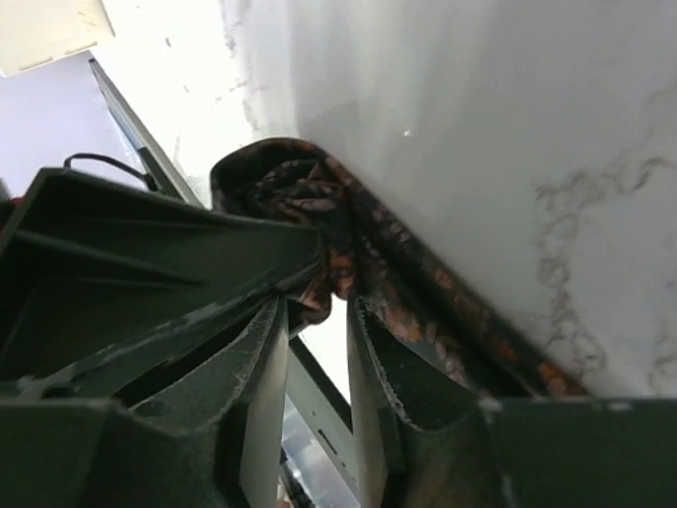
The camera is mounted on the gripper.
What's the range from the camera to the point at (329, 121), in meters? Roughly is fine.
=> 0.15 meters
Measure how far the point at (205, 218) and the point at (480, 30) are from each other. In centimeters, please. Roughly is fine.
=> 9 centimeters
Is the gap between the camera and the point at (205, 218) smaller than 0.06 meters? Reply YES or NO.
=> NO
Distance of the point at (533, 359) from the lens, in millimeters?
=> 114 millimeters
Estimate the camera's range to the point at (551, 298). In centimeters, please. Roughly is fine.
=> 10 centimeters
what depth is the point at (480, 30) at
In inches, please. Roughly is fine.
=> 3 inches
